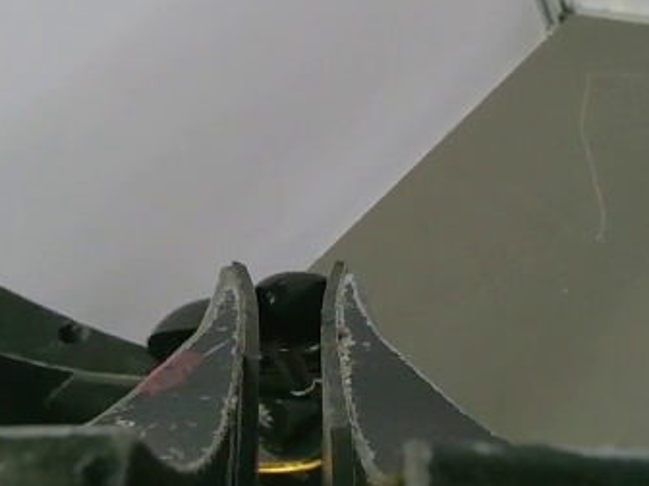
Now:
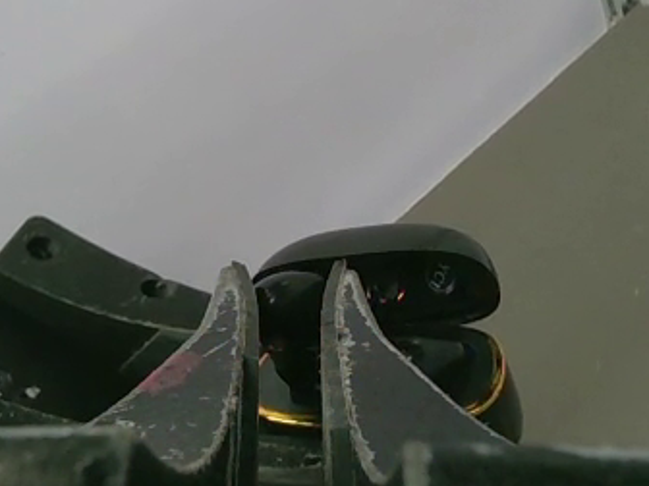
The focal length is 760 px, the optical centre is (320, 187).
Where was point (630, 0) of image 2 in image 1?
[566, 10]
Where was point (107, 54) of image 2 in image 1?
[61, 86]
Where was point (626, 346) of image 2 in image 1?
[556, 342]
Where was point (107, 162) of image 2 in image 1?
[65, 188]
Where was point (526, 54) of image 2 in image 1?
[468, 66]
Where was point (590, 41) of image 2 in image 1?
[529, 50]
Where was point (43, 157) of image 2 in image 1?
[3, 185]
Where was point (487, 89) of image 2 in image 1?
[432, 101]
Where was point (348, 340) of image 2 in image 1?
on the gripper
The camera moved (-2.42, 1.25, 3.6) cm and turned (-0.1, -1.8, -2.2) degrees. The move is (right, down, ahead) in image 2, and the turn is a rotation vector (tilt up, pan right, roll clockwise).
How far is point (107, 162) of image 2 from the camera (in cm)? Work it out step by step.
In image 1: (65, 188)
Lens distortion: small
Without the rotation = (65, 188) rotated by (0.1, 1.8, 2.2) degrees = (91, 177)
Disparity in x = 91 - 107 = -16 px
Pixels from centre = 91 - 320 = -229 px
Depth = (focal length * move right - pixels from centre * move ahead) / disparity = (760 * (-2.42) - (-229) * 3.6) / (-16) = (-1839.2 - (-824.4)) / (-16) = -1014.8 / (-16) = 63.4 cm
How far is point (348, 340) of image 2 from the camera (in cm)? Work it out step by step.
In image 1: it moves with the camera, so can't triangulate
Estimated depth ≈ 10.6 cm
